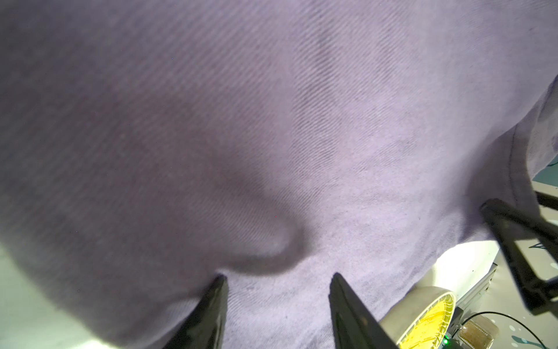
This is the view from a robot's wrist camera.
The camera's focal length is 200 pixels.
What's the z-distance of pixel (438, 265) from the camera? Roughly 0.264 m from the viewpoint.
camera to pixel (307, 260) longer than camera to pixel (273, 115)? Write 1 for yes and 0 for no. 1
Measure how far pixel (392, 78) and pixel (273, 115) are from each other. roughly 0.051 m
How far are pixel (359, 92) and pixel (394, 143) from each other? Close to 0.036 m.
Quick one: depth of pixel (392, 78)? It's about 0.078 m away.
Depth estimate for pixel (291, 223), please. It's 0.092 m away.
